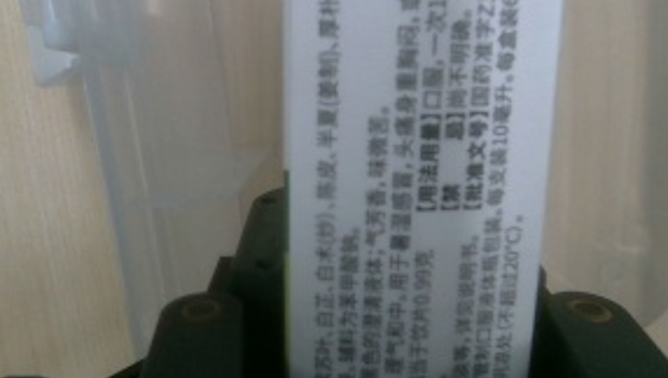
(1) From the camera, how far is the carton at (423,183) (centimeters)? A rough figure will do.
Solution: Maybe 6 centimeters.
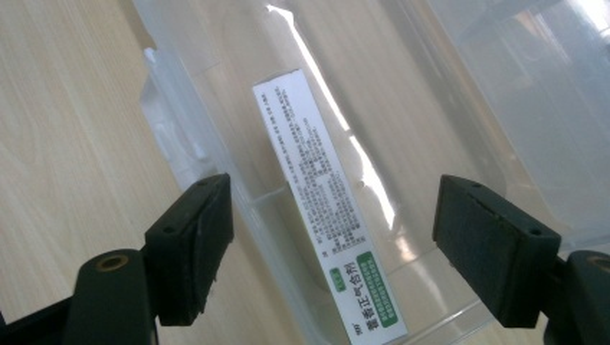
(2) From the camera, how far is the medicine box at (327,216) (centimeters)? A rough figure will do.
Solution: Maybe 15 centimeters.
